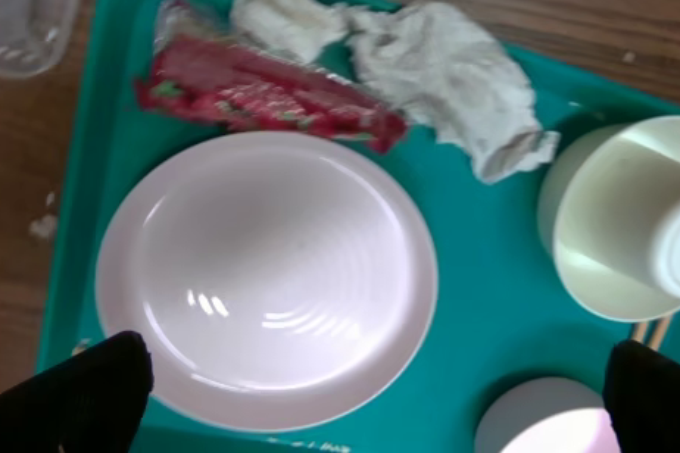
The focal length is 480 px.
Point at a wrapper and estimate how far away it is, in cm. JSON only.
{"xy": [261, 91], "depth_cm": 22.7}
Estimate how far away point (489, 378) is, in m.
0.332
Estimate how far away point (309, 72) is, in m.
0.235
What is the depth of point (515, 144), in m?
0.265
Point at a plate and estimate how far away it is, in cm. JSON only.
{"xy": [268, 269], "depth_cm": 28.0}
